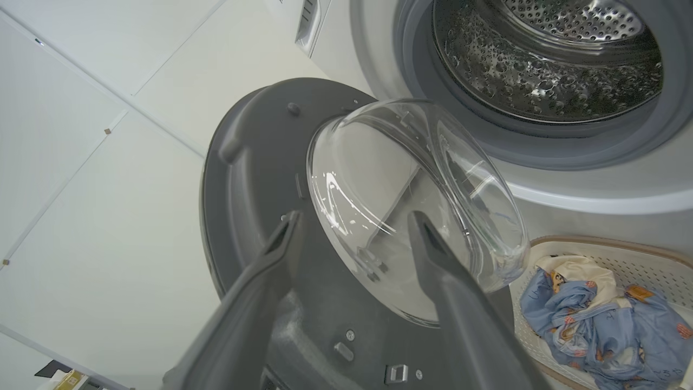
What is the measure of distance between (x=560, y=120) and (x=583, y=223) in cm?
18.5

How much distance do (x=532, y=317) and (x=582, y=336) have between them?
0.095 m

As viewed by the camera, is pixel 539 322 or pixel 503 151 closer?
pixel 503 151

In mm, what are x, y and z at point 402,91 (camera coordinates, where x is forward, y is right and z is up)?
(449, 96, 211)

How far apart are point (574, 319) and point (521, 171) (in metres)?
0.267

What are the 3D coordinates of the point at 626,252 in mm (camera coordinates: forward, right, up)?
(389, 433, -57)

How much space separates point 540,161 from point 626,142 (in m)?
0.106

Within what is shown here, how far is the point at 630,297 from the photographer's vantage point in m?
0.405

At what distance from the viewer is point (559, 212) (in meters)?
0.440

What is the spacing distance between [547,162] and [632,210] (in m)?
0.121

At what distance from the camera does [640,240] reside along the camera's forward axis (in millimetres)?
366

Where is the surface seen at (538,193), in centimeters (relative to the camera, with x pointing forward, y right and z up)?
(44.7, 33.0, 3.8)

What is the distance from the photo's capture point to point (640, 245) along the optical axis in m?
0.370

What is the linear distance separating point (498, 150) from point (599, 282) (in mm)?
285

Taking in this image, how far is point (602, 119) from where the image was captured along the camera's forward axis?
1.014 feet

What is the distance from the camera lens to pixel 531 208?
0.480 metres

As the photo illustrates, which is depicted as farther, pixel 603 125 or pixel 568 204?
pixel 568 204

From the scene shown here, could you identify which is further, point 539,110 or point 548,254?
point 548,254

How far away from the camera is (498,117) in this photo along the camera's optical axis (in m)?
0.413

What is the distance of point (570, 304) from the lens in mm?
440

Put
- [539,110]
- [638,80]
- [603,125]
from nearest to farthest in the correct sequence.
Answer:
[638,80], [603,125], [539,110]

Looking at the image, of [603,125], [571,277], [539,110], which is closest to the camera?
[603,125]

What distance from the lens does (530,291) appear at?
518 mm
